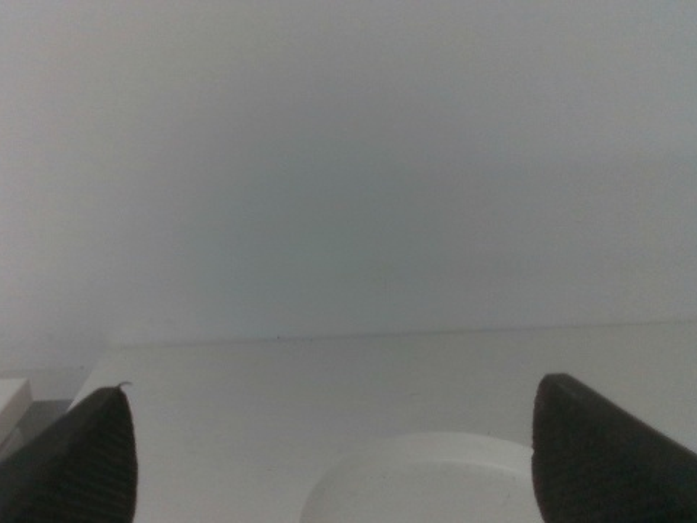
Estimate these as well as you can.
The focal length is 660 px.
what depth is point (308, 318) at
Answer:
67.3 centimeters
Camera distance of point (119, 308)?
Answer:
65.7 centimeters
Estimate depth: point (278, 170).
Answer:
61.8 centimeters
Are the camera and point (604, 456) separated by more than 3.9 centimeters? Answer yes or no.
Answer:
yes
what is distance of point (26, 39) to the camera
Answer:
56.2 centimeters
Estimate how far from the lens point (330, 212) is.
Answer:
63.6 centimeters
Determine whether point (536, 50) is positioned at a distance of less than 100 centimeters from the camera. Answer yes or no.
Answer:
yes
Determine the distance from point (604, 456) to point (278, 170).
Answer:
54.5 centimeters
